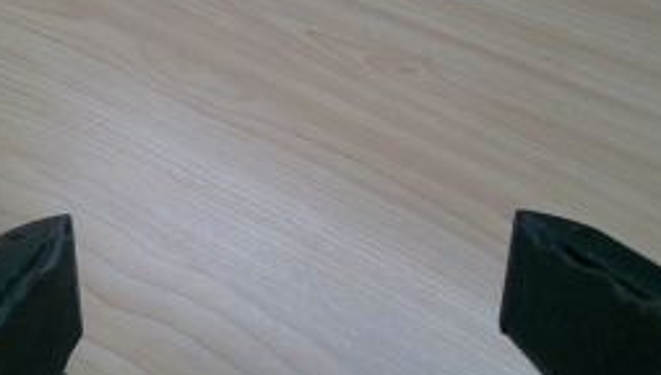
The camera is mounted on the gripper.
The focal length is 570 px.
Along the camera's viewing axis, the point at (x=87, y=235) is 23.0 centimeters out.
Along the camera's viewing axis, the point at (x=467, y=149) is 28.4 centimeters out.
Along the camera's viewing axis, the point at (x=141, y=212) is 24.0 centimeters out.
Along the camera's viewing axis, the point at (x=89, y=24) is 31.2 centimeters out.
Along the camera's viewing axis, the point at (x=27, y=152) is 25.2 centimeters out.
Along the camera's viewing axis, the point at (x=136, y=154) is 25.9 centimeters out.
